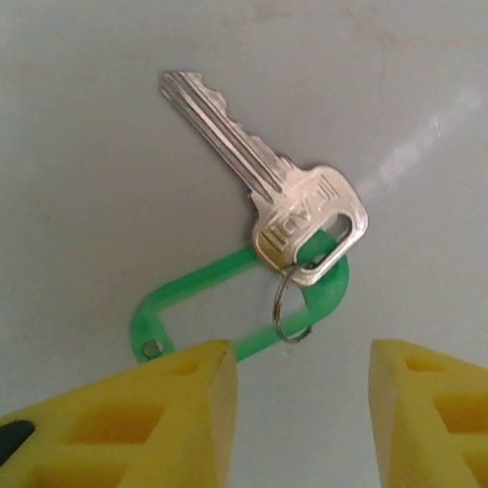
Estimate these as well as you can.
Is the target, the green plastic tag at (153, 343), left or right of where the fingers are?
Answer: left
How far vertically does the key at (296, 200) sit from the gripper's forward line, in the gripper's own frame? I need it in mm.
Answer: up: 19
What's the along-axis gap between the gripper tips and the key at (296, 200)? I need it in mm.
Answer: 27
